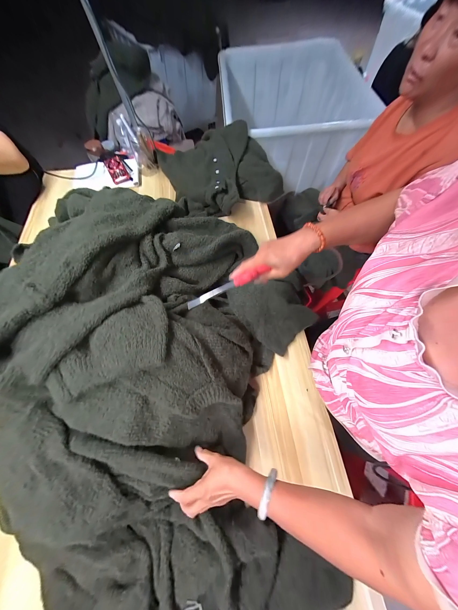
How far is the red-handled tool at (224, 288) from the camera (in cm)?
36.9
